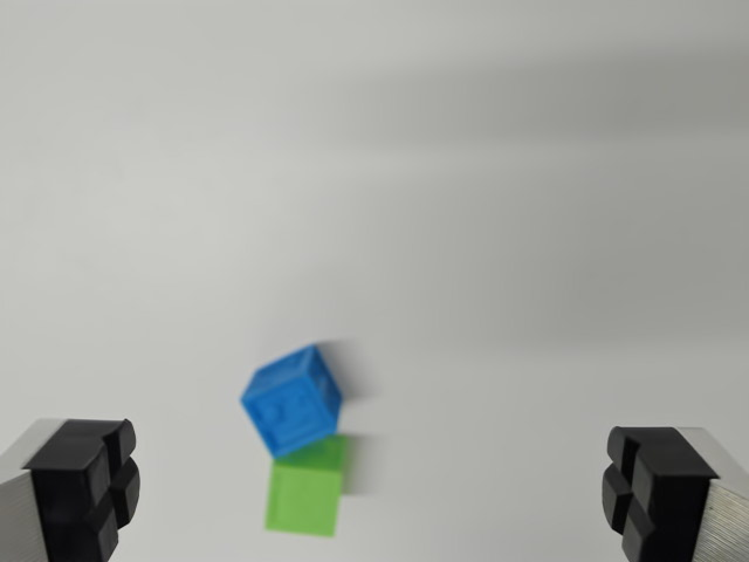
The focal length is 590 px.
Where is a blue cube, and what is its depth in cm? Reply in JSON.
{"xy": [293, 395], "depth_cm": 42.8}
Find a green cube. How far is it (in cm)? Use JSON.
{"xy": [308, 477], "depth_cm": 44.0}
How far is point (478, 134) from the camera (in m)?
0.430
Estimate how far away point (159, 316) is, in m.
0.465
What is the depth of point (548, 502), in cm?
50.3
